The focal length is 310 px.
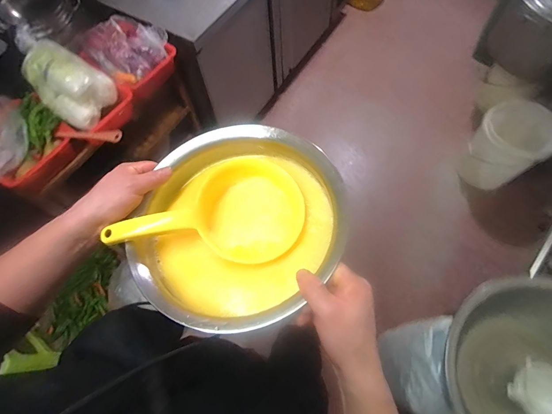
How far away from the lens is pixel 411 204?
5.561 ft

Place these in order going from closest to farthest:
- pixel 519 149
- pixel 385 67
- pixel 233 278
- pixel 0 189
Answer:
pixel 233 278, pixel 0 189, pixel 519 149, pixel 385 67

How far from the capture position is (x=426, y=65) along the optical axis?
2046mm

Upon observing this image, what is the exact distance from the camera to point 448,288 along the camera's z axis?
4.345 feet

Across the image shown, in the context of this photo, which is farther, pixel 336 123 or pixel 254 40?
pixel 336 123

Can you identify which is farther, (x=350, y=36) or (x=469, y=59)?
(x=350, y=36)

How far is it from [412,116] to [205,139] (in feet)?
5.765

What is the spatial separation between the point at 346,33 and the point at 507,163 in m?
1.415

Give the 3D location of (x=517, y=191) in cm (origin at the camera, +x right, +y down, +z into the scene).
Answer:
(115.9, -7.5, 149.1)

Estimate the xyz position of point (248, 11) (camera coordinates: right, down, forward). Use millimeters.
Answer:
(-114, -815, 1298)

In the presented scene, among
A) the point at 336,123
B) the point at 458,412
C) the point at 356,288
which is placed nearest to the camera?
the point at 356,288

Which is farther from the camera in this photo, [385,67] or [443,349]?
[385,67]

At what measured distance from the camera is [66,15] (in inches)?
44.62

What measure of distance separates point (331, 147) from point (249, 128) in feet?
4.467

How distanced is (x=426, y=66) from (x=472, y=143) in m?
0.782

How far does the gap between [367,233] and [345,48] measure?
4.525 feet

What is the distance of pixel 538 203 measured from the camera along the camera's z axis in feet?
4.644

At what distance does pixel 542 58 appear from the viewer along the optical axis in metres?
1.321

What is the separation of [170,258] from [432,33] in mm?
2419

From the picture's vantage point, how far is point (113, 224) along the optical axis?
1.323 feet

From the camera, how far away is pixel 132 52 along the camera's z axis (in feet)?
3.426

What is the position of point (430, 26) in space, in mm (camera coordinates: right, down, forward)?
(1053, -1228, 2117)

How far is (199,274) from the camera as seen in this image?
1.401ft
